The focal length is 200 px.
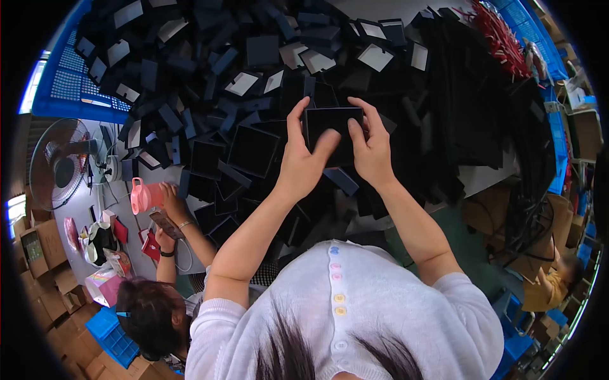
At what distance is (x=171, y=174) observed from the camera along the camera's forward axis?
554 millimetres

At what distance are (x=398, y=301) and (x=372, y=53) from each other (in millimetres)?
614

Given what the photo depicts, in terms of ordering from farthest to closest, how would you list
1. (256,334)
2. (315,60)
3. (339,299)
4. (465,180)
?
(465,180)
(315,60)
(339,299)
(256,334)

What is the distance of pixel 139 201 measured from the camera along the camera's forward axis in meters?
0.409

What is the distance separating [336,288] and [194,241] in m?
0.525

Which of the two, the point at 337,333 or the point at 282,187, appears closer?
the point at 337,333

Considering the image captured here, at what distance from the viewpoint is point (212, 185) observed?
555 mm

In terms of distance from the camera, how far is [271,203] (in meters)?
0.265

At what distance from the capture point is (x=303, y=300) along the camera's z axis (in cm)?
20.3

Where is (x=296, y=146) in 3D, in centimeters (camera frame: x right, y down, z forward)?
(-2.2, -6.3, 25.3)

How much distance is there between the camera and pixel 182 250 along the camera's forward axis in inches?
24.31

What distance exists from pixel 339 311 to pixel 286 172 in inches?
7.37

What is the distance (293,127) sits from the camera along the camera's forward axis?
0.831 feet

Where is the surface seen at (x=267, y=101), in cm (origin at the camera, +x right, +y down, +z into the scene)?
(-10.5, -21.7, 41.9)

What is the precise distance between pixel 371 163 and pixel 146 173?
2.574 ft

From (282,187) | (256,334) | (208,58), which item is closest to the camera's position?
(256,334)

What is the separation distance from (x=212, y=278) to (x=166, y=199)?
1.297ft

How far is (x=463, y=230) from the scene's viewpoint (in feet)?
4.530

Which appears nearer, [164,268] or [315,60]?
[315,60]

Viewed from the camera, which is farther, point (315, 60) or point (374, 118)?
point (315, 60)

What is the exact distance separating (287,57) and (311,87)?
0.693ft

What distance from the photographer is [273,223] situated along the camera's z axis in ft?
0.935

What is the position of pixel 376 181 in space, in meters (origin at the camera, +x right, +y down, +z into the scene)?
(0.097, -0.018, 0.288)
